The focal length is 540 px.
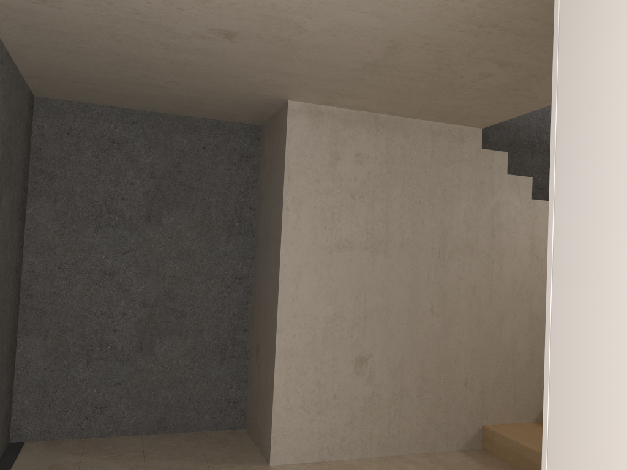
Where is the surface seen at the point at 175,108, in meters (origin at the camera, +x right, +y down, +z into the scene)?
(-1.04, -0.96, 4.11)

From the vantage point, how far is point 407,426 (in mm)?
4004

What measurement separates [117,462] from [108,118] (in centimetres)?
247

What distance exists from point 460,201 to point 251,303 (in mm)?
1848

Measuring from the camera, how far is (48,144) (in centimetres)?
400

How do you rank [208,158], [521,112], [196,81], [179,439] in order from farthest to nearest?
[208,158]
[179,439]
[521,112]
[196,81]

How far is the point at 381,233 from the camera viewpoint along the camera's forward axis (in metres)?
3.98

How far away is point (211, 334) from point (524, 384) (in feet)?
8.33

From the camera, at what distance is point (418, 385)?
159 inches

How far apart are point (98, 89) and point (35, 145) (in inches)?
27.3

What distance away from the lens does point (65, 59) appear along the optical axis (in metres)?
3.16

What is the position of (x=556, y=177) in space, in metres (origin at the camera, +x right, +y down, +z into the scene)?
(0.67, -0.16, 1.49)

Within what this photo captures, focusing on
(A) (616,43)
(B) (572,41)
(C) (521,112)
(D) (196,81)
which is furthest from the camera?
(C) (521,112)

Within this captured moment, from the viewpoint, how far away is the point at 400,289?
4015mm

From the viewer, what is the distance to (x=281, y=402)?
145 inches

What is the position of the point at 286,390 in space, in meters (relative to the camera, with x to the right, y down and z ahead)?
(-0.18, 1.06, 3.71)

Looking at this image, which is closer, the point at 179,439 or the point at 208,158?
the point at 179,439

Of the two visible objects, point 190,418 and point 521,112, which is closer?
point 521,112

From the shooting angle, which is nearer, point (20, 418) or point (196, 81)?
point (196, 81)

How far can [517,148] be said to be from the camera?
538cm

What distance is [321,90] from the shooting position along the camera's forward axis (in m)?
3.53

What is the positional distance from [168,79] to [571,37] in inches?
102

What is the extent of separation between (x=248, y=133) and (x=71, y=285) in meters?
1.81
